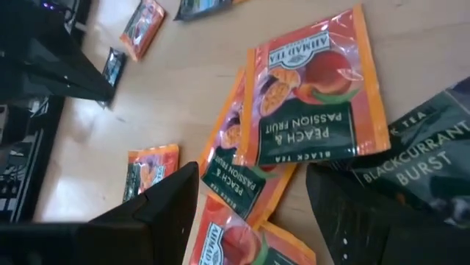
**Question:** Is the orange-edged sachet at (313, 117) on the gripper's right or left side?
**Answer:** Right

